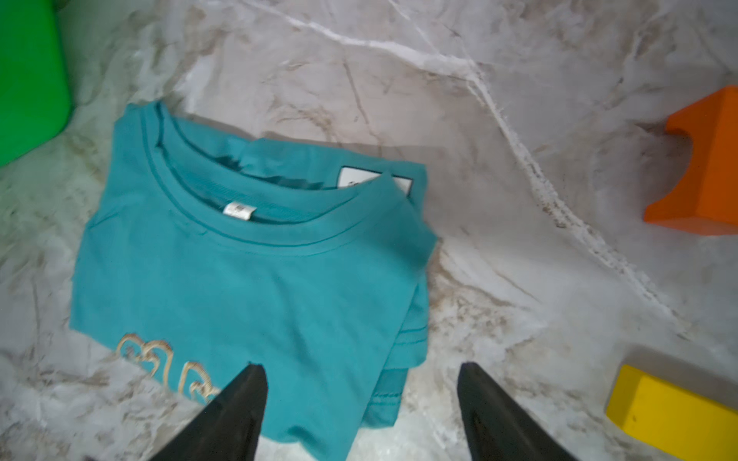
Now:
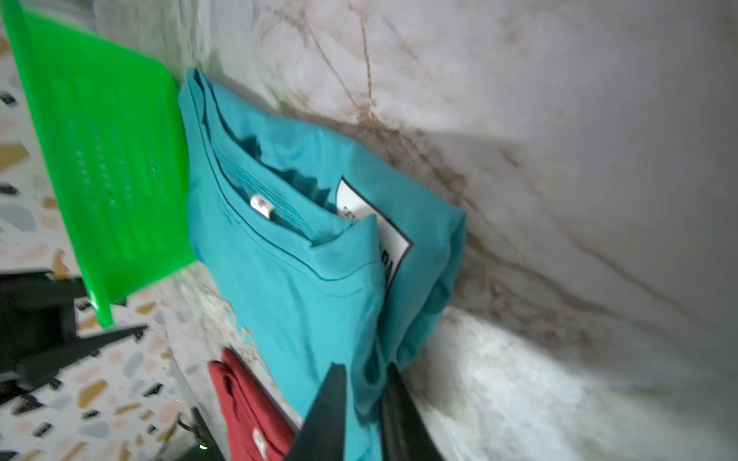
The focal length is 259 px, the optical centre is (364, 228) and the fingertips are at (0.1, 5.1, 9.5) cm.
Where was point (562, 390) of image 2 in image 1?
[496, 355]
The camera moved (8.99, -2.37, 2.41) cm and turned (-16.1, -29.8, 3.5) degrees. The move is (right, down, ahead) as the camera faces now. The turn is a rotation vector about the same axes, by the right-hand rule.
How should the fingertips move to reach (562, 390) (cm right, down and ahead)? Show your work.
Match in image 1: (496, 355)
Lens distortion: small
Without the rotation = (496, 355) rotated by (16.1, 29.8, -3.5) degrees = (730, 301)
Shift in x = 730 - 562 = 168 px
Pixels from centre = 730 - 364 = 366 px
Depth = (focal length * move right - pixels from centre * move ahead) / shift = (259 * 8.99 - 366 * 2.41) / 168 = (2328.41 - 882.06) / 168 = 1446.35 / 168 = 8.6 cm
Right of the camera ~ 6.7 cm
Down from the camera ~ 5.1 cm
Offset = (right, down, depth) - fingertips = (6.7, 5.1, 8.6) - (0.1, 5.1, 9.5) = (6.6, 0.0, -0.9) cm
Between the fingers? no
